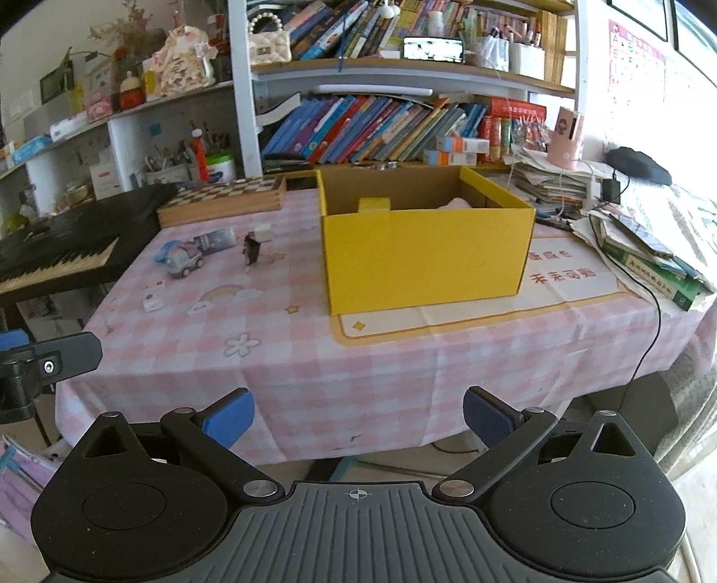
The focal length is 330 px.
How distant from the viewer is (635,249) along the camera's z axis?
0.427 meters

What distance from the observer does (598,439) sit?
0.212ft

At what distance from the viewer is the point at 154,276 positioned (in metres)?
0.464

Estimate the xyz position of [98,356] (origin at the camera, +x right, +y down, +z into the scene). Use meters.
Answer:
(-0.126, 0.022, 0.124)

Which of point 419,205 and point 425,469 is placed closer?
point 419,205

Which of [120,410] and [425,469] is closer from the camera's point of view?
[120,410]

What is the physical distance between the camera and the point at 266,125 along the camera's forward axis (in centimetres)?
75.7

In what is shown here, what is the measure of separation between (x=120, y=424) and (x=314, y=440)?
0.353 meters

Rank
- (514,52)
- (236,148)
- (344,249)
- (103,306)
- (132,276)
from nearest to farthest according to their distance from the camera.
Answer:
(344,249) → (103,306) → (132,276) → (514,52) → (236,148)

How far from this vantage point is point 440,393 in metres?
0.368

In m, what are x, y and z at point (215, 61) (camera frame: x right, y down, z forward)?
(-0.351, -0.601, 0.587)

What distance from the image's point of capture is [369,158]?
2.763 feet

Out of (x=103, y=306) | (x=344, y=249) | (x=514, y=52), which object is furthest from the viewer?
(x=514, y=52)

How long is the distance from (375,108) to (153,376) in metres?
0.794

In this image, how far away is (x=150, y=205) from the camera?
640mm

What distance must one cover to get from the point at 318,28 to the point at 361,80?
0.205 m

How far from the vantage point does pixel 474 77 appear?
730 millimetres

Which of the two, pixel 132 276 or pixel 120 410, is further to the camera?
pixel 132 276

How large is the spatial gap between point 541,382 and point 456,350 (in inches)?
6.66

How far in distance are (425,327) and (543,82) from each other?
84.8 cm

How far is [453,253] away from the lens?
1.119 ft

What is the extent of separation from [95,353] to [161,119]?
3.580 ft

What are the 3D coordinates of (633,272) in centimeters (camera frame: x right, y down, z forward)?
(46.8, -6.4, 43.0)
